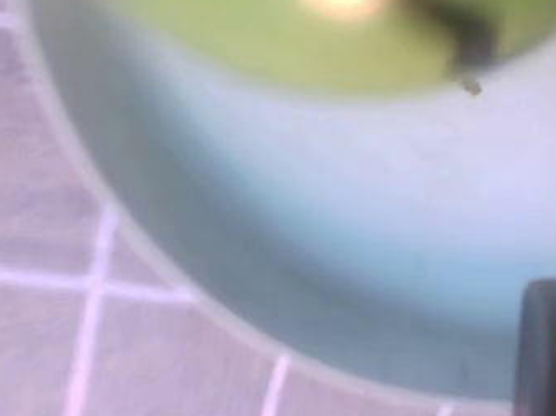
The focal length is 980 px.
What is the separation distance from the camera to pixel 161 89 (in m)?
0.163

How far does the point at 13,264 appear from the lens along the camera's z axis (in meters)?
0.181

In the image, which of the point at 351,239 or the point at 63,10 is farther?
the point at 351,239

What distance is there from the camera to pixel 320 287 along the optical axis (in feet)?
0.600

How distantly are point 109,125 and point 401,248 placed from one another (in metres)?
0.062

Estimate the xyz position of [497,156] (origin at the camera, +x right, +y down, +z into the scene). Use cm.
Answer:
(4.1, -1.0, 18.1)

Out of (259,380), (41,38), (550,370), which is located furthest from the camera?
(259,380)

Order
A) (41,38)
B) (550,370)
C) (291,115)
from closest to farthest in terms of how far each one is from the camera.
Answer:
(550,370), (41,38), (291,115)

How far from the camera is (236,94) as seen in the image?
0.551 ft

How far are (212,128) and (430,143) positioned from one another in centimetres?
4.0

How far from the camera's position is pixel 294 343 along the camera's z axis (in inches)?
6.92

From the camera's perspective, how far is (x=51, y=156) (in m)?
0.171

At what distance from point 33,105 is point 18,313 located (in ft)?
0.141

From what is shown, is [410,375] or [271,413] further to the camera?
[271,413]

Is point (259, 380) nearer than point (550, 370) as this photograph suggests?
No

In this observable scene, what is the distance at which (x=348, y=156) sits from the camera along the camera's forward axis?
17.7cm

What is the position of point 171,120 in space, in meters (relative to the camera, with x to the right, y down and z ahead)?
(-0.018, -0.015, 0.166)

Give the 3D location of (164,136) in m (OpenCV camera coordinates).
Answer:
(-0.019, -0.012, 0.165)

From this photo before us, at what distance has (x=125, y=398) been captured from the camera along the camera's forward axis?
20.2 cm

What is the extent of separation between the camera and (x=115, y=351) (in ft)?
0.640

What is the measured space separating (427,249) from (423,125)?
26 mm

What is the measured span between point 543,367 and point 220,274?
0.278ft
